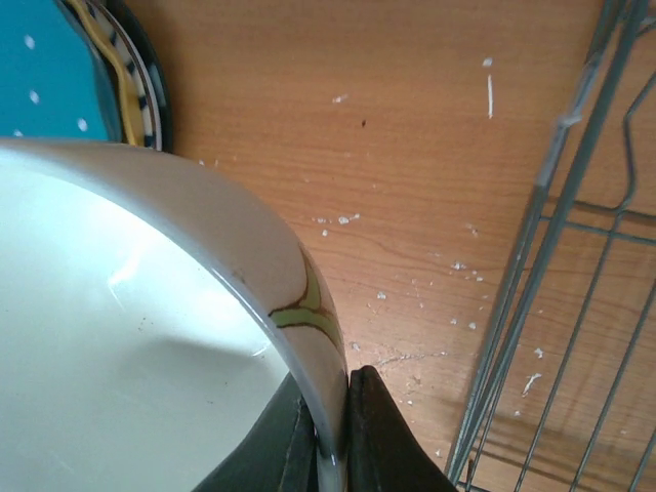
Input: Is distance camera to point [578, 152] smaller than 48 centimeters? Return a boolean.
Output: True
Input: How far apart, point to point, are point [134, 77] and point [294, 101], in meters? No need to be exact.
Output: 0.10 meters.
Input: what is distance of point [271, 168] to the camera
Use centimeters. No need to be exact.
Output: 29 centimeters.
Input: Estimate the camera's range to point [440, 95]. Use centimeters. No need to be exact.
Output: 24 centimeters.
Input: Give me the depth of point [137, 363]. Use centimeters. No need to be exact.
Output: 13 centimeters.
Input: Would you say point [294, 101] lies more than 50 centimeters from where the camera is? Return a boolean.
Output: False
